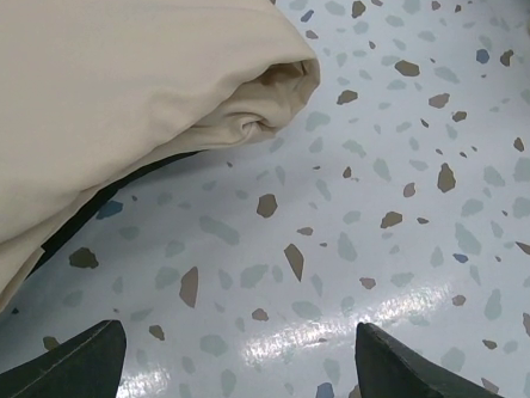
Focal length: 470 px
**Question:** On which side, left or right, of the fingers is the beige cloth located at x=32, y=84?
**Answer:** For the beige cloth located at x=32, y=84, it's left.

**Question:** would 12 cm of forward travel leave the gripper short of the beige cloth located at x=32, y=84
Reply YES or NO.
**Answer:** NO.

